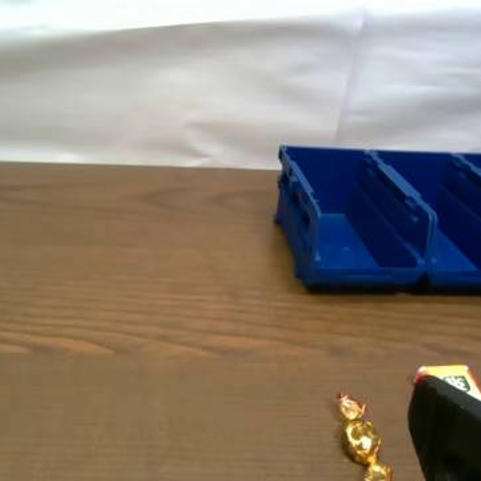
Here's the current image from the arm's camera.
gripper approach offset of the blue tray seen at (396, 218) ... 0.31 m.
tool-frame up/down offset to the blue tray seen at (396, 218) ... Down: 0.08 m.
